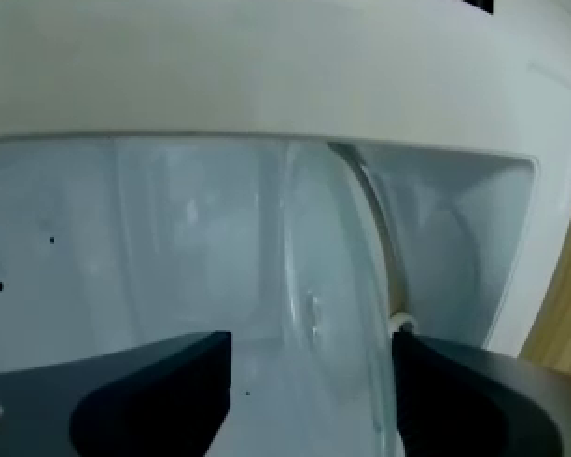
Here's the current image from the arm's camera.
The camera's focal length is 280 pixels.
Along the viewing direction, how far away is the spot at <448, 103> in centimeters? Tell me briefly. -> The camera is 3.8 centimetres from the spot at <448, 103>.
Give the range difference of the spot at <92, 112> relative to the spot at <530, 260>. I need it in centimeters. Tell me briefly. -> Something like -2.8 centimetres.
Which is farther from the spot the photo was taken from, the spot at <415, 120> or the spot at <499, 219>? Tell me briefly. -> The spot at <499, 219> lies farther out.
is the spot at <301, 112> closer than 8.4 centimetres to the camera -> Yes
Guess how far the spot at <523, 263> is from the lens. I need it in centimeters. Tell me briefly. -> Around 5.8 centimetres.
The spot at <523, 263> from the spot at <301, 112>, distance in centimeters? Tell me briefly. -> Around 6.8 centimetres, point to point.
